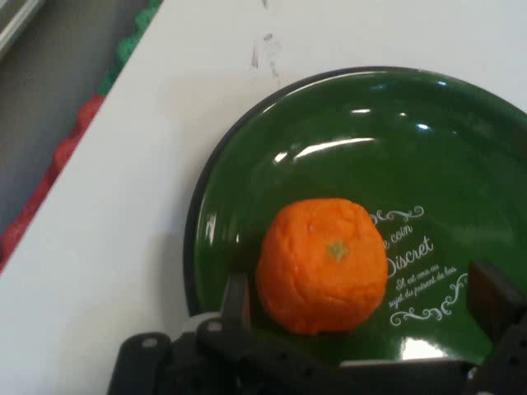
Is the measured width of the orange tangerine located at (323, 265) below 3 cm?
No

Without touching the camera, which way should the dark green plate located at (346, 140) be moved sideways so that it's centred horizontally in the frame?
left

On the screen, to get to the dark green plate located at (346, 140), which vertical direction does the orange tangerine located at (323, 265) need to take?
up

